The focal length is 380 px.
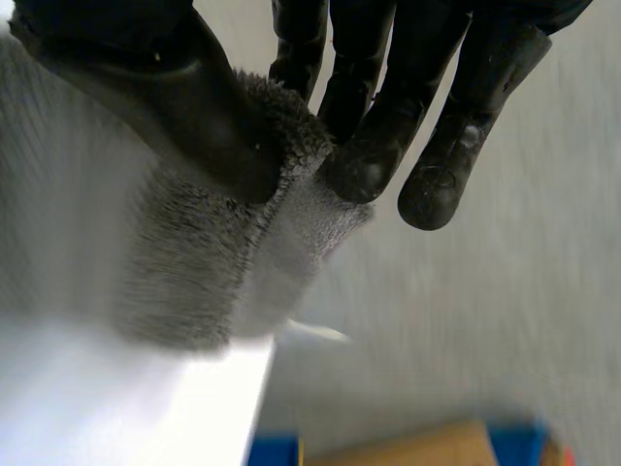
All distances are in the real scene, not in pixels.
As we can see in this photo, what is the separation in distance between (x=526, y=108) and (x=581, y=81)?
0.076m

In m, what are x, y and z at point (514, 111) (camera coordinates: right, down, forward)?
(0.308, -0.176, 0.564)

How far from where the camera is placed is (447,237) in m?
0.660

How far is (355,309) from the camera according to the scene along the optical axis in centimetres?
74.5

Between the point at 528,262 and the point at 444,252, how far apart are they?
5.59 inches

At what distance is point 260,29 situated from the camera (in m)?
0.553

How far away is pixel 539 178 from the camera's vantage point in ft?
1.966

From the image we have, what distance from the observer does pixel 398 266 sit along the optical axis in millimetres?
696

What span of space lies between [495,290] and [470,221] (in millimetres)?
145

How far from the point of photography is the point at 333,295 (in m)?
0.737

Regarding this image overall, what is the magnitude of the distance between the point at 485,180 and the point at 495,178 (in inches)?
0.59

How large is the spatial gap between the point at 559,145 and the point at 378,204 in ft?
0.935

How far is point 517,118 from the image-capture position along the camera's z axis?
1.862ft

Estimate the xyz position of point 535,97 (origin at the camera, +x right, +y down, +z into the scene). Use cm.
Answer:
(33.2, -19.3, 55.2)

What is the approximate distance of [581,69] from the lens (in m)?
0.530

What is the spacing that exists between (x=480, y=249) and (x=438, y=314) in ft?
0.497

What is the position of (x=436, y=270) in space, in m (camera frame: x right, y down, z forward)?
(0.233, 0.073, 0.689)

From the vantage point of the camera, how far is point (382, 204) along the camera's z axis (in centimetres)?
64.6
